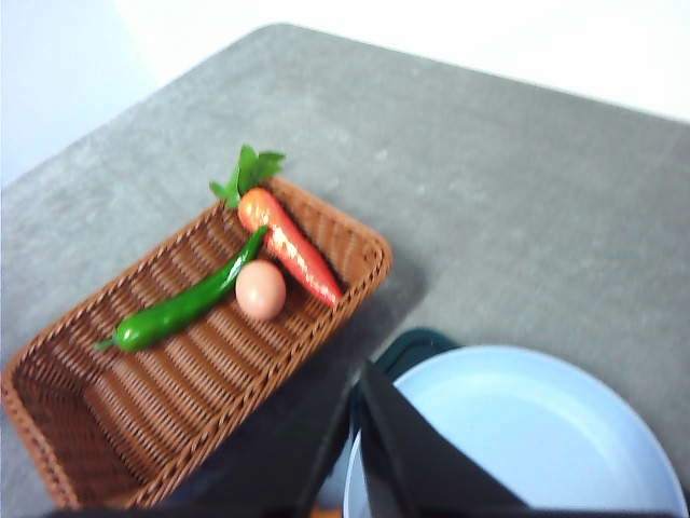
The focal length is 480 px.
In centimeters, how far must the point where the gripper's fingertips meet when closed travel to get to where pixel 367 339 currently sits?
29.9

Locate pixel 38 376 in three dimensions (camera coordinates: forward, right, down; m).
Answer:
(0.395, -0.255, 0.096)

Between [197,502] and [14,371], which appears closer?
[197,502]

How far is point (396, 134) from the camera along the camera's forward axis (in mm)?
602

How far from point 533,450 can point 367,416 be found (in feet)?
0.926

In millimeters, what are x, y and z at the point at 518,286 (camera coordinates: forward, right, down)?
(427, 144, 25)

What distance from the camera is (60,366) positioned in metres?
0.411

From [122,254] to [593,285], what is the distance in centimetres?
48.1

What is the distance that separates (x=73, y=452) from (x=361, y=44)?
0.670m

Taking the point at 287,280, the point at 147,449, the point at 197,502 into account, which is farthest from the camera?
the point at 287,280

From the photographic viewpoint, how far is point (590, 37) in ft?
1.764

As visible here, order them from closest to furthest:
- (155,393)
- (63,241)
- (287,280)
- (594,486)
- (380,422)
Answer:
1. (380,422)
2. (594,486)
3. (155,393)
4. (287,280)
5. (63,241)

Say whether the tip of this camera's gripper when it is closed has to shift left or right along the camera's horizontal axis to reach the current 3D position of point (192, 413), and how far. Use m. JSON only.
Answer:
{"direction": "left", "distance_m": 0.131}

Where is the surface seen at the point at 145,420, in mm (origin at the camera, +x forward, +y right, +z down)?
(397, -170, 132)

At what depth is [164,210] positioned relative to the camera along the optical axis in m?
0.583

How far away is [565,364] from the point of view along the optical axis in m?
0.340

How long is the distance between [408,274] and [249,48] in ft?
1.900

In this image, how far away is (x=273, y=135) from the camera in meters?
0.650

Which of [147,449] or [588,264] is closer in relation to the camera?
[147,449]

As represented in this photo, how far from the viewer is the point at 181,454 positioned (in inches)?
12.33

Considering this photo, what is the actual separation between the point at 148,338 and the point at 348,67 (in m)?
0.501

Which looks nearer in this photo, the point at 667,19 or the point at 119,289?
the point at 119,289

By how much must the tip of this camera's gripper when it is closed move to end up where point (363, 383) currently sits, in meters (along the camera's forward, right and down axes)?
(-0.019, 0.001, -0.003)

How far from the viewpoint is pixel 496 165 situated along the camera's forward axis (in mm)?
533

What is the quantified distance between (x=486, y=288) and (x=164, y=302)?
0.945 ft

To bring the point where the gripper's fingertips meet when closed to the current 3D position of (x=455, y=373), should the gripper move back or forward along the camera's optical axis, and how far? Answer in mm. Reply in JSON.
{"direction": "forward", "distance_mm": 242}

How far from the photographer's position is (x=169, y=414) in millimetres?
396
